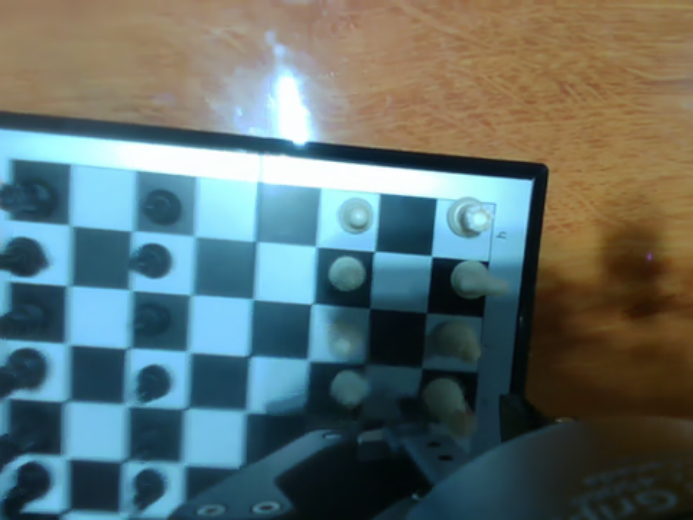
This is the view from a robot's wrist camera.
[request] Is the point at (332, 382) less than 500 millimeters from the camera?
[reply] yes
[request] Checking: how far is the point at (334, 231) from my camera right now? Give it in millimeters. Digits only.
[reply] 247
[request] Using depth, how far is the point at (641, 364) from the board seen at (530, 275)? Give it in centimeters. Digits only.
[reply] 6.8
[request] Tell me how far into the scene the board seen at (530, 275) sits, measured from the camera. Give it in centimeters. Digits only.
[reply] 25.6
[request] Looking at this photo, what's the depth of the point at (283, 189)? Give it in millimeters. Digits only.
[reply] 244
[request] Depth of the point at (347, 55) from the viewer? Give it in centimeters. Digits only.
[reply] 25.4
